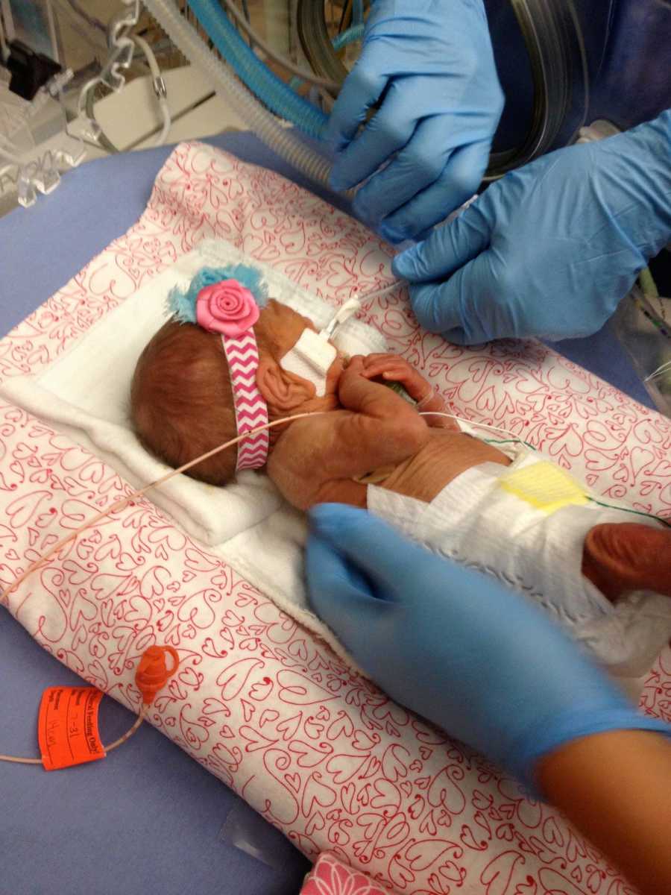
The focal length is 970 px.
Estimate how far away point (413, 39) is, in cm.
45.3
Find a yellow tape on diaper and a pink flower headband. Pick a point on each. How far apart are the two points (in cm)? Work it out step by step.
Yellow tape on diaper: at (544, 487), depth ≈ 39.9 cm
Pink flower headband: at (238, 349), depth ≈ 42.9 cm
Gap across the image ≈ 14.2 cm
Depth gap = 42.9 − 39.9 = 3.0 cm
Straight-line distance = √(gap across the image² + depth gap²) = √(14.2² + 3.0²) = 14.5 cm
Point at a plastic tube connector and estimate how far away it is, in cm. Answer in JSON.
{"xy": [155, 671], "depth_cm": 39.1}
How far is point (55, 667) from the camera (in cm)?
43.1
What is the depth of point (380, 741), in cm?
38.8
